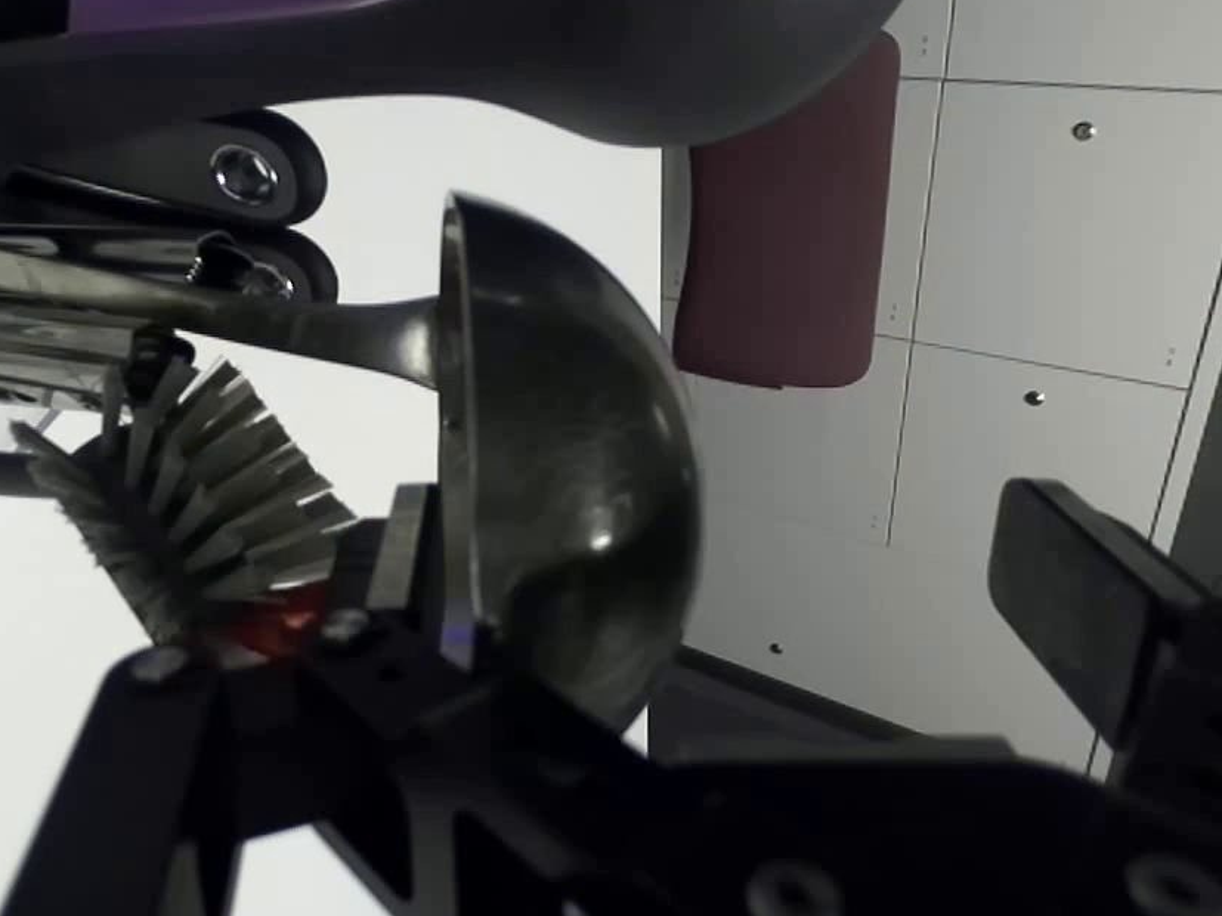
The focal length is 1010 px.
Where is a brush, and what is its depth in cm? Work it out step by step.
Location: (206, 513)
Endpoints: (98, 560), (279, 425)
Span in the image = √((279 - 98)² + (560 - 425)²) = 226 px
Real span ≈ 3.9 cm
Distance = focal length · real span / span in the image = 1010 · 3.9 / 226 = 17.4 cm
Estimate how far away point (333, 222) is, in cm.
49.6
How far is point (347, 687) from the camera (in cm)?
10.2
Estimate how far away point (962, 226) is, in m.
1.437
